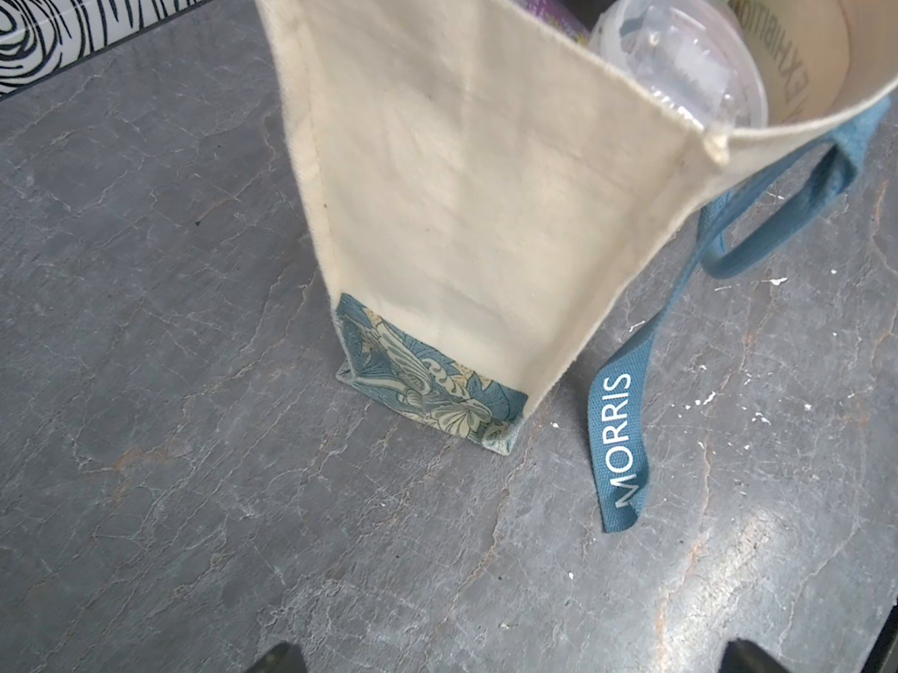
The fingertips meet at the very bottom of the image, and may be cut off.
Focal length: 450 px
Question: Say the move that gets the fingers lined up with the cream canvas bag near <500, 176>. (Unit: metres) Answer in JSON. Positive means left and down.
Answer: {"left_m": 0.004, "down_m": -0.084}

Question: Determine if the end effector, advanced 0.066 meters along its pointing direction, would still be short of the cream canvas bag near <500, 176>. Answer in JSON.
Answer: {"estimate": true}

